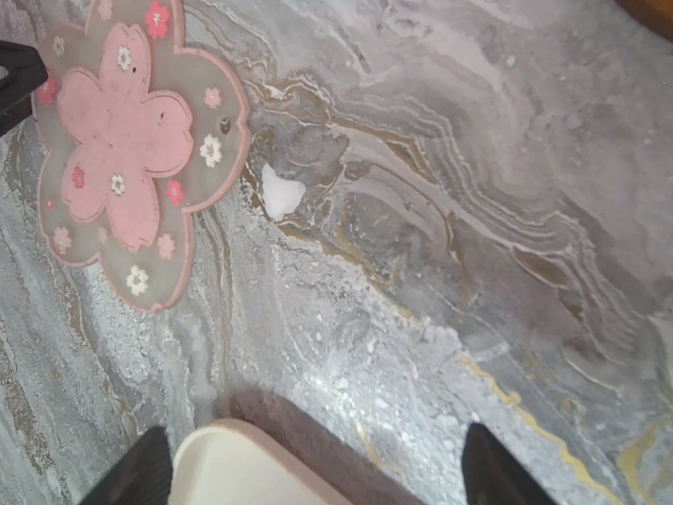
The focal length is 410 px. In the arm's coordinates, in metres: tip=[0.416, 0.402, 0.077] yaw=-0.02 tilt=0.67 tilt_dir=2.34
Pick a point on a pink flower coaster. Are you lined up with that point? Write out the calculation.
Pink flower coaster: pixel (140, 105)
Going straight down, the gripper lands at: (387, 366)
Error right in the picture: about -0.121 m
Error up in the picture: about 0.098 m
Picture right, in the arm's axes = (cos(yaw), sin(yaw)) = (cos(-0.02), sin(-0.02)) = (1.000, -0.020)
Picture up, in the arm's axes = (-sin(yaw), cos(yaw)) = (0.020, 1.000)
Move = error right * picture right + error up * picture up = -0.121 * (1.000, -0.020) + 0.098 * (0.020, 1.000) = (-0.119, 0.100) m
Target = tip + move = (0.416, 0.402) + (-0.119, 0.100) = (0.297, 0.502) m
Length of the move = sqrt((-0.119)^2 + 0.100^2) = 0.155 m
Lined up (within 0.02 m)? 0.155 >= 0.02, so no
